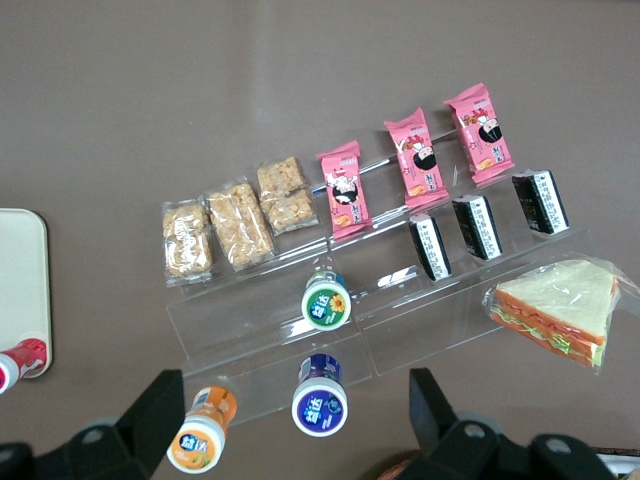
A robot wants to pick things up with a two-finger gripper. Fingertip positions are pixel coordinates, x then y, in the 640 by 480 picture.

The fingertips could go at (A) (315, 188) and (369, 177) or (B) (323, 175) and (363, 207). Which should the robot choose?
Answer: A

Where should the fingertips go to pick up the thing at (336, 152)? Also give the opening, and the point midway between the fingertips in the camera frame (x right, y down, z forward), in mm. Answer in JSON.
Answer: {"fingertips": [[321, 199], [368, 191]], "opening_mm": 67, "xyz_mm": [29, -64, 543]}

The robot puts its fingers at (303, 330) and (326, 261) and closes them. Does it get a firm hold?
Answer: Yes

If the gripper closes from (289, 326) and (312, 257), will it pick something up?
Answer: No

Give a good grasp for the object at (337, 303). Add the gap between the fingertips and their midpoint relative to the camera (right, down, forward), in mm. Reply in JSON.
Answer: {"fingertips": [[296, 299], [357, 298]], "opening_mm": 72, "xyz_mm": [3, 69, 454]}

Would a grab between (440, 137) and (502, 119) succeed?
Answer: Yes

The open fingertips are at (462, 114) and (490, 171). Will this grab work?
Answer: No

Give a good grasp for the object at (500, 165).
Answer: [[445, 148], [503, 129]]

